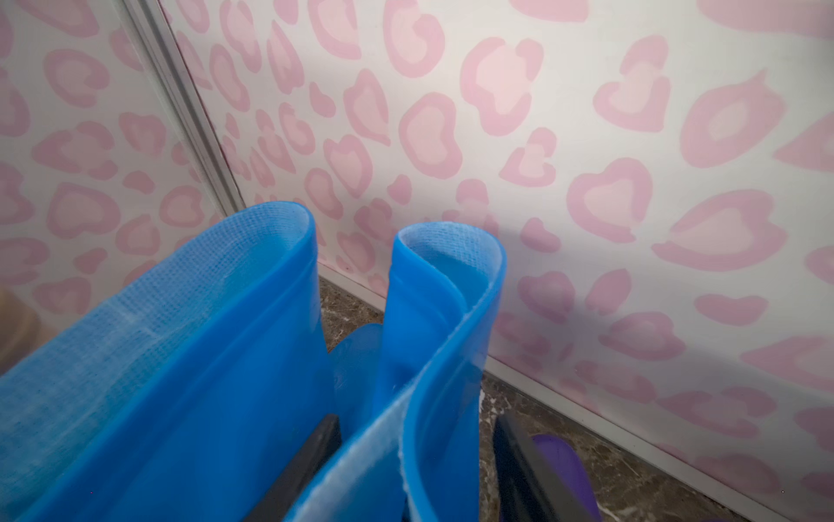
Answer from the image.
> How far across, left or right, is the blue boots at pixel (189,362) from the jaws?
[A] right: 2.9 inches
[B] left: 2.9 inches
B
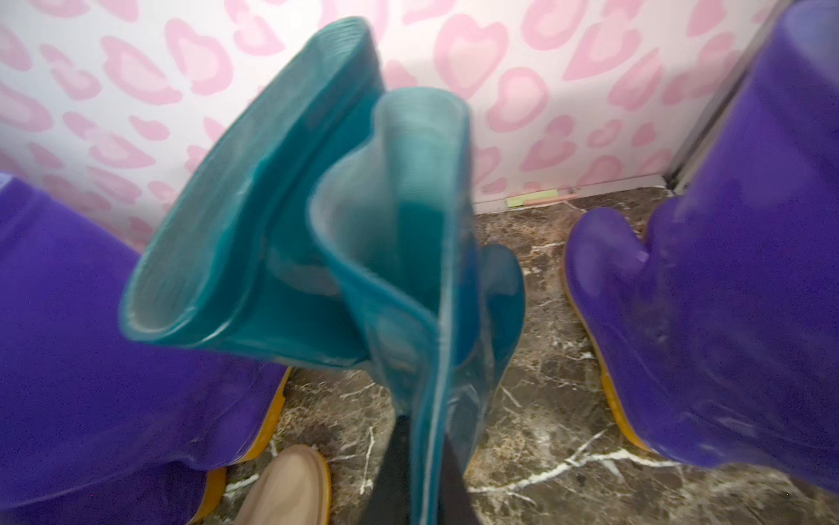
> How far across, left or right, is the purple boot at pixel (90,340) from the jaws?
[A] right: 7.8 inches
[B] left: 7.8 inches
B
